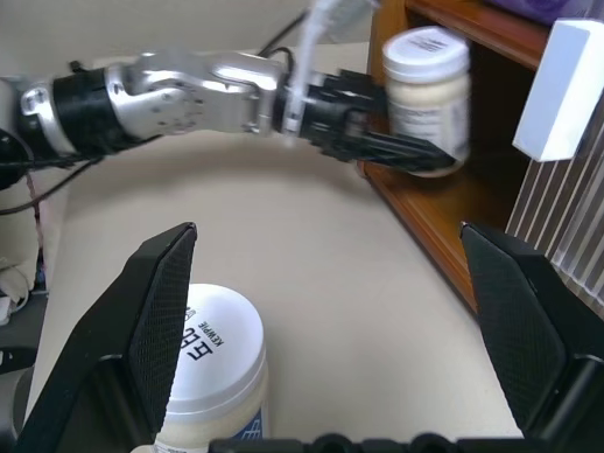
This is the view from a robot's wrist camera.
Judging by eye, pixel x=482, y=389 is 11.2 inches from the camera.
The 3D distance between pixel x=146, y=408 and pixel x=82, y=325 comes to 0.7 inches.
The distance from the camera to pixel x=146, y=408 is 2.9 inches.
